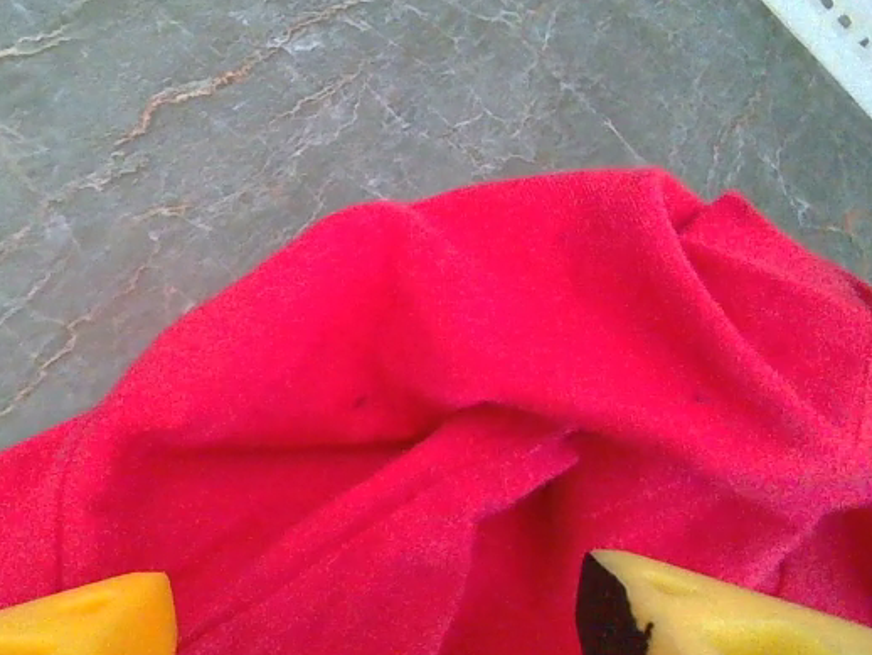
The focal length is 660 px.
fingertips to the red cloth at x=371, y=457, forward component along the tool axis only? Tell me briefly. Answer: I'd say 3.7cm.
